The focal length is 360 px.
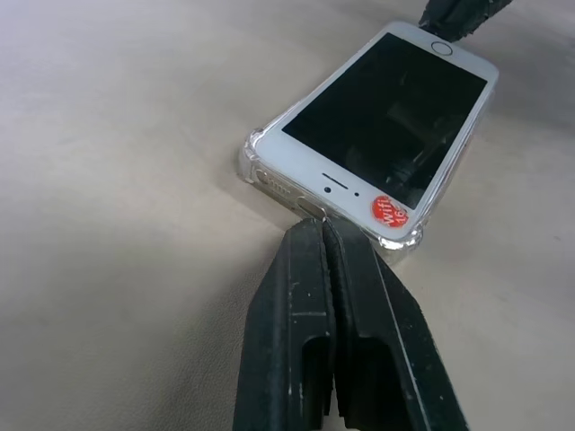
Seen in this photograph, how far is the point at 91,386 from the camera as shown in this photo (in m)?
0.078

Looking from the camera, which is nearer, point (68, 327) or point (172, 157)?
point (68, 327)

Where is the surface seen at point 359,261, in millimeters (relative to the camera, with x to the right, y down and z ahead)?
(14, 9, 71)

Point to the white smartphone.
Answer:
(383, 125)

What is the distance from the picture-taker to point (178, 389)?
0.262ft

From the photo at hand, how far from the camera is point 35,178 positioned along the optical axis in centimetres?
10.2

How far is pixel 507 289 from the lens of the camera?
112 mm

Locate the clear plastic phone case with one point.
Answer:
[254,154]

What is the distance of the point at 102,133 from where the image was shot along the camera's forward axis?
115mm

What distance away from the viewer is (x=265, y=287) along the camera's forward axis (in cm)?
6.7

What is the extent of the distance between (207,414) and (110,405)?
2.1 cm

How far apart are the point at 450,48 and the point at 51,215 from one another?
17.8 cm

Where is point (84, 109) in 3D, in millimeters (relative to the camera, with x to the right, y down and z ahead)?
(-69, -37, 119)

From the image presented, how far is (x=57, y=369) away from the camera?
7.8cm

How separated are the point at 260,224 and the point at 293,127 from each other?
0.036 metres

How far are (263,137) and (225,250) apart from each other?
0.039m

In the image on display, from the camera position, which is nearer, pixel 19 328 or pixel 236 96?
pixel 19 328

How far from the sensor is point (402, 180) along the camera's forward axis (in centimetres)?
11.8

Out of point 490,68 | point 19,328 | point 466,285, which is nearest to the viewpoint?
point 19,328
